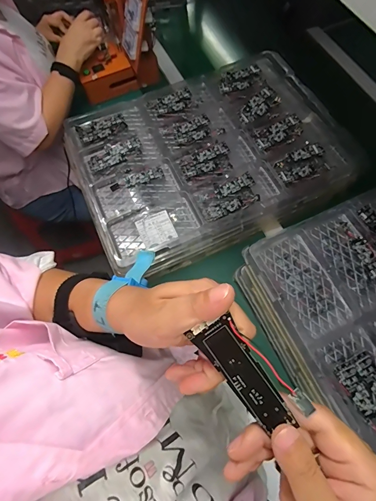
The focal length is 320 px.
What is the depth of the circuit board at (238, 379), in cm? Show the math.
Opposite edges: (203, 323), (271, 433)
Physical size ≈ 7.8 cm
Apparent size = √((271 - 203)² + (433 - 323)²) = 129 px
Distance = focal length × physical size / apparent size = 320 × 7.8 / 129 = 19.3 cm
